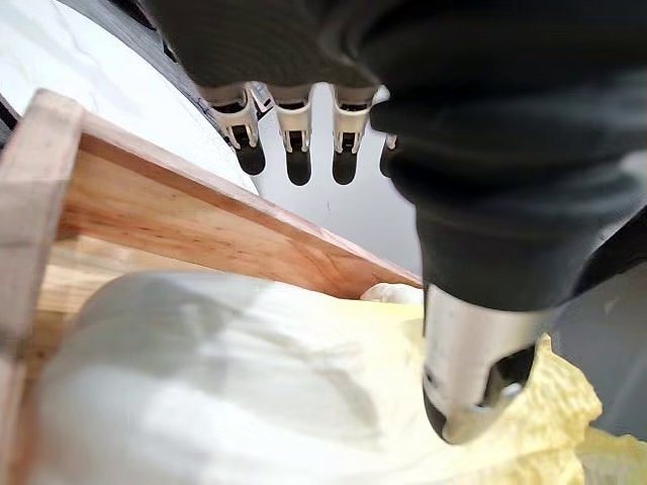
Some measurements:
Which is the more distant of the spot at pixel (159, 431) and the spot at pixel (180, 283)? the spot at pixel (180, 283)
Please compare the spot at pixel (265, 351) and the spot at pixel (94, 350) and say which is nearer to the camera. the spot at pixel (94, 350)
Let me know the depth of the spot at pixel (330, 380). No need to be exact. 134 millimetres
Depth reading at the spot at pixel (170, 401)? No need to be exact. 94 millimetres
Give me the range from the camera to the spot at pixel (174, 422). No need to be exact. 91 millimetres
